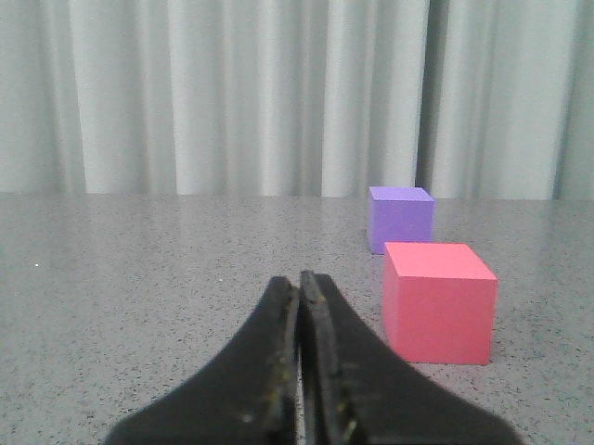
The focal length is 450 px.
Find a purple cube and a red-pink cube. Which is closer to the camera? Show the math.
Purple cube: pixel (401, 210), depth: about 46.6 cm
Red-pink cube: pixel (440, 289), depth: about 27.9 cm
Depths: 27.9 < 46.6
Answer: red-pink cube
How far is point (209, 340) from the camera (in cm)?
31.6
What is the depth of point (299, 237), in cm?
52.4
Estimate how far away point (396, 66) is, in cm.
67.3
